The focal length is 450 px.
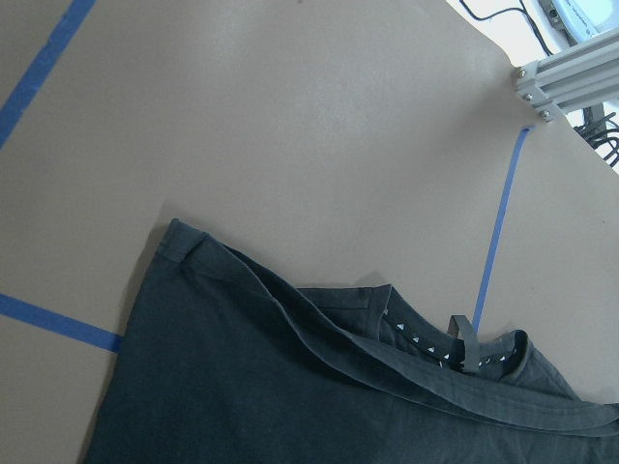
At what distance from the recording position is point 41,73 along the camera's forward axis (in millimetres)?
258

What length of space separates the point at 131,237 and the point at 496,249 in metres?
0.343

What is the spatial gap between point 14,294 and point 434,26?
0.411 metres

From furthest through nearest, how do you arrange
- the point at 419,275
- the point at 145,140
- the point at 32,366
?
the point at 419,275 > the point at 145,140 > the point at 32,366

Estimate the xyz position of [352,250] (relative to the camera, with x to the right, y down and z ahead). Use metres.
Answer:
(0.034, 0.013, 0.361)

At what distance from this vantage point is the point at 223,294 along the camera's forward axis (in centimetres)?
30.0

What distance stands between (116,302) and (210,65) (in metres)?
0.170

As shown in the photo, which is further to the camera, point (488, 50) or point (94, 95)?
point (488, 50)

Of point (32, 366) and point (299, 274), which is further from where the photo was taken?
point (299, 274)

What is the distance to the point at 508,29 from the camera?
676mm

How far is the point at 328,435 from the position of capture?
329mm

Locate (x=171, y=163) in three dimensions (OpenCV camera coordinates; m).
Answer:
(-0.090, -0.046, 0.293)

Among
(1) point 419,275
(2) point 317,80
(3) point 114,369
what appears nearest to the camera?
(3) point 114,369

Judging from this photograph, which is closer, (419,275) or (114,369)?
(114,369)

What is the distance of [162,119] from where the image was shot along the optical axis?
0.292m

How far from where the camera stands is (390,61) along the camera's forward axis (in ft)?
1.308

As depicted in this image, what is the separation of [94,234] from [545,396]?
0.452 m

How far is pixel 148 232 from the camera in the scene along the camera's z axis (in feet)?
0.925

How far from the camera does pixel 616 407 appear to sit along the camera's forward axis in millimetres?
507

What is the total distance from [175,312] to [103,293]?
44 mm

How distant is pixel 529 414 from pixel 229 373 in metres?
0.323

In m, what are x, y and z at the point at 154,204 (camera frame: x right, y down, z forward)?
(-0.099, -0.019, 0.285)

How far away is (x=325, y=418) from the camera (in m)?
0.329
